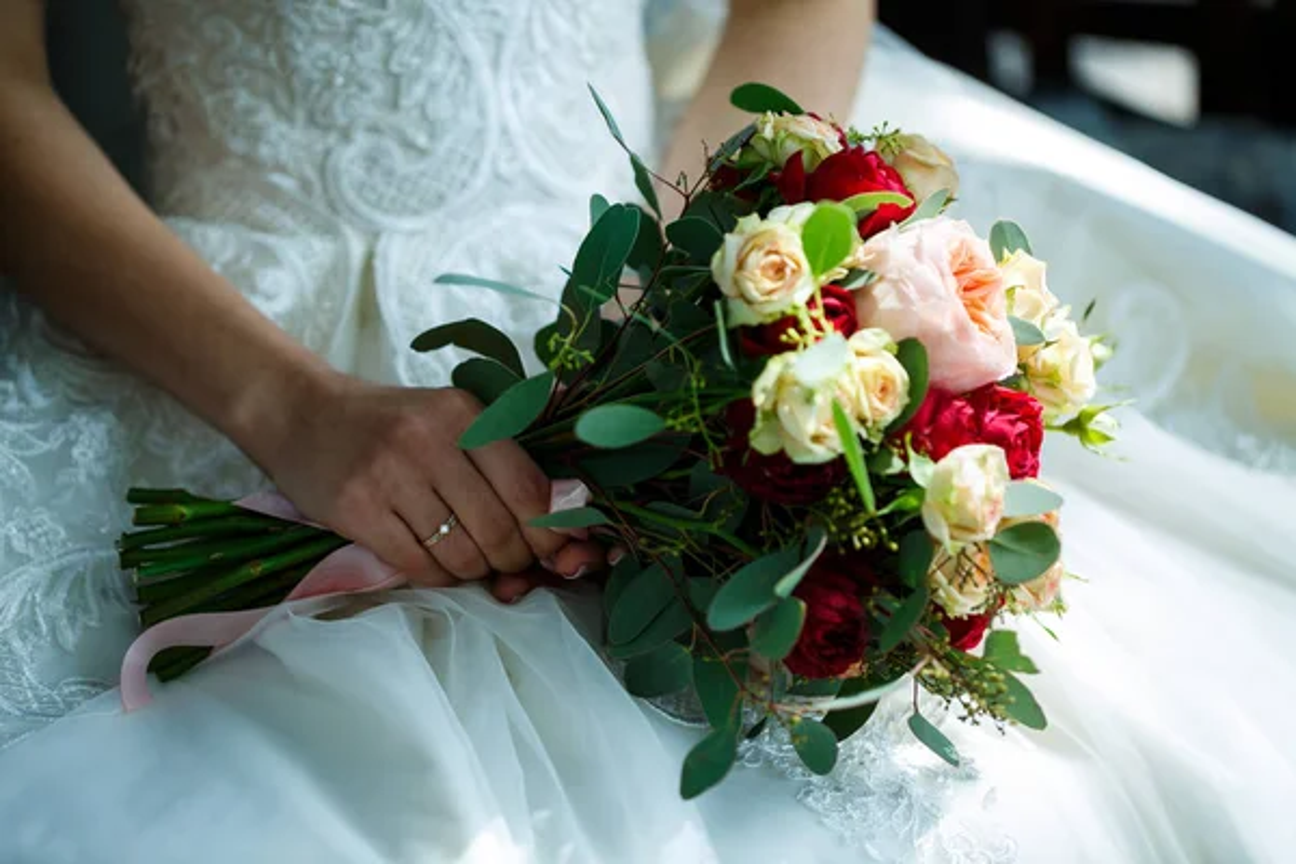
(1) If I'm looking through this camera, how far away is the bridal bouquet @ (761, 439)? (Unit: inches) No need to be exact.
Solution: About 30in.
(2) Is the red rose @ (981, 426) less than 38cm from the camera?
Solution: nope
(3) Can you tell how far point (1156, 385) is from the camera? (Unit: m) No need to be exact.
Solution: 1.11m.
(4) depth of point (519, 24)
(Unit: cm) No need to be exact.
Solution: Close to 106cm.
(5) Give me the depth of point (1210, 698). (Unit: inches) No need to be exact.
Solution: Around 35in.
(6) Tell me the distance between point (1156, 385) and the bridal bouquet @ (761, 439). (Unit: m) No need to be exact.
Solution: 0.43m or so.
